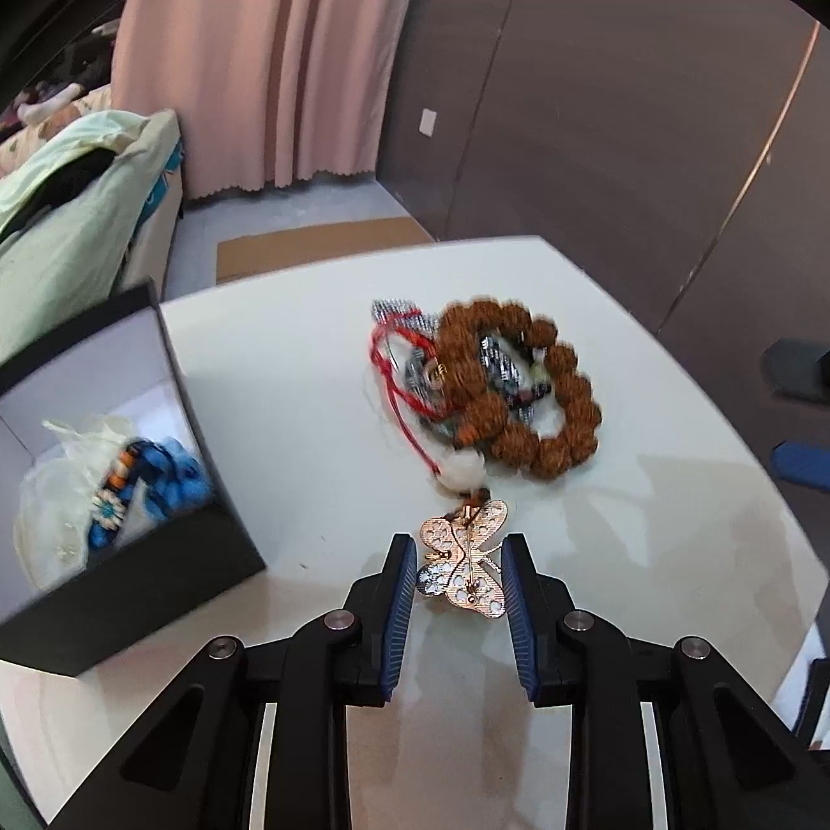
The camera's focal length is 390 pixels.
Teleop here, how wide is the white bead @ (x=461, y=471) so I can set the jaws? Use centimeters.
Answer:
1.8 cm
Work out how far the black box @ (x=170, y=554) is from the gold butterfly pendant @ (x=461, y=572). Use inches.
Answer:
3.6 in
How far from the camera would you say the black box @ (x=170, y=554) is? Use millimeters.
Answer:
79 mm
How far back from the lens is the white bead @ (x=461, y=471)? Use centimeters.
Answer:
15.3 cm
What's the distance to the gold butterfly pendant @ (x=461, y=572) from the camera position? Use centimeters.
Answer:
13.0 cm
